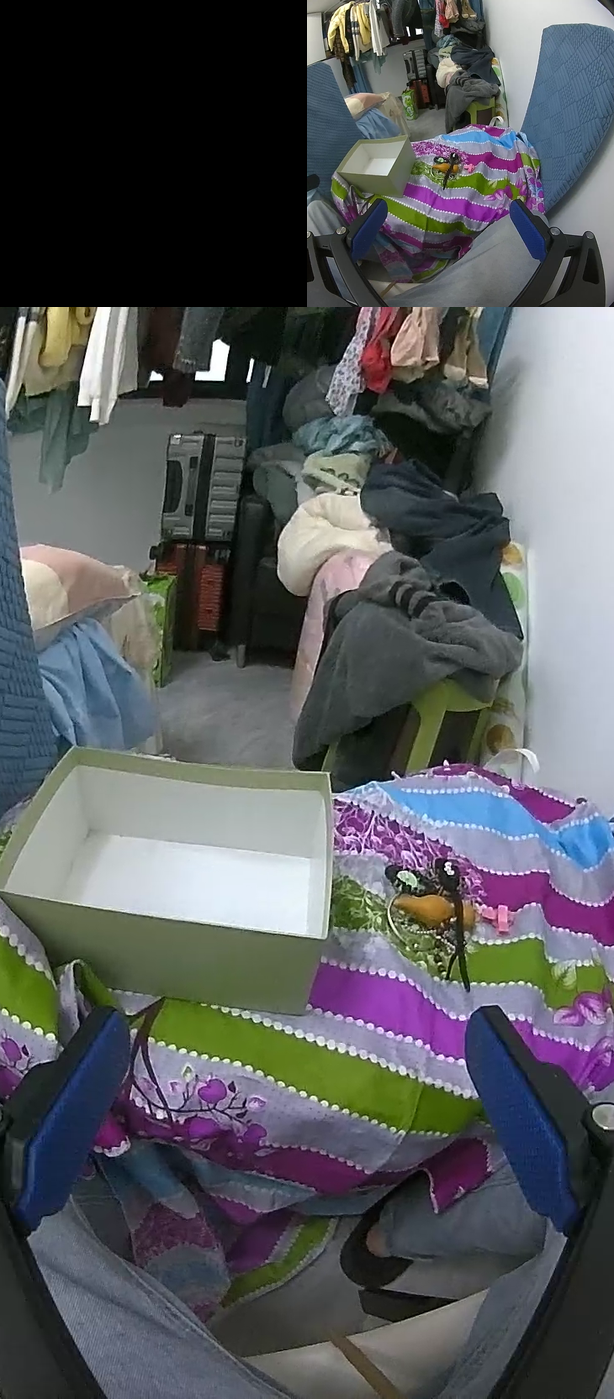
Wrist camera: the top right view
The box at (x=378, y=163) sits 53.3cm from the camera.
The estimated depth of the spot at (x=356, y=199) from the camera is 36.8cm.
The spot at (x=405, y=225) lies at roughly 34.8cm from the camera.
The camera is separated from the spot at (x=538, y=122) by 43.9cm.
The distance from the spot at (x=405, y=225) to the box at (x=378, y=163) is 31.2cm.
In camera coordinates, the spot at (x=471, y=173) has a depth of 47.2cm.
